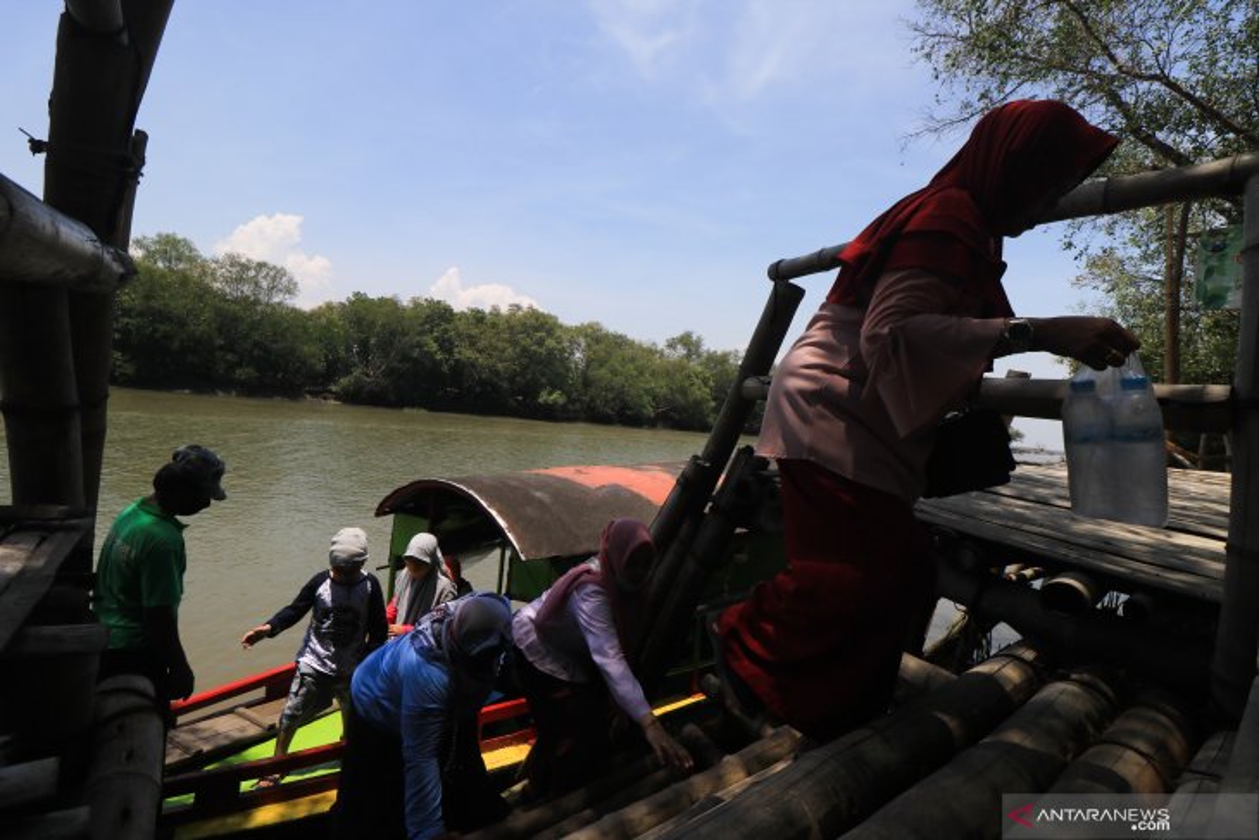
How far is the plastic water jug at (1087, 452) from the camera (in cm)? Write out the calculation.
Endpoints: (1083, 367), (1094, 518)
Actual size ≈ 32.1 cm
Apparent size = √((1094 − 1083)² + (518 − 367)²) = 151 px
Focal length ≈ 750 px
Distance = focal length × actual size / apparent size = 750 × 32.1 / 151 = 159.4 cm
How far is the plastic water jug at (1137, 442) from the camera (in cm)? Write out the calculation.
Endpoints: (1135, 358), (1141, 525)
Actual size ≈ 34.8 cm
Apparent size = √((1141 − 1135)² + (525 − 358)²) = 167 px
Distance = focal length × actual size / apparent size = 750 × 34.8 / 167 = 156.3 cm
